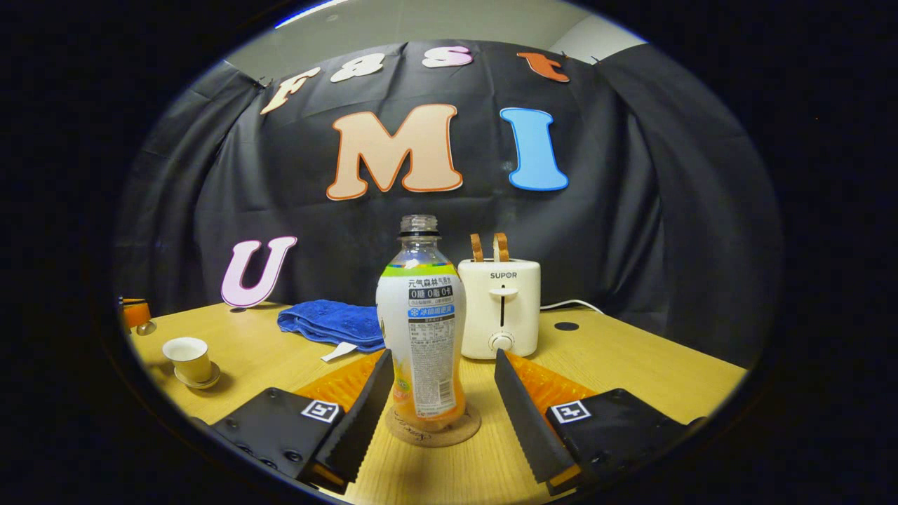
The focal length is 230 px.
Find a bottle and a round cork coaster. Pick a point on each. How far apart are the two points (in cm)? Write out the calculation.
Bottle: at (419, 285), depth ≈ 13.7 cm
Round cork coaster: at (463, 428), depth ≈ 16.4 cm
Offset in the image plane ≈ 17.7 cm
Depth offset = 16.4 − 13.7 = 2.7 cm
Straight-line distance = √(offset in the image plane² + depth offset²) = √(17.7² + 2.7²) = 17.9 cm
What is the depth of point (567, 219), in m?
0.56
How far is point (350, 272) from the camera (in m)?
0.66
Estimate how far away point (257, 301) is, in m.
0.56
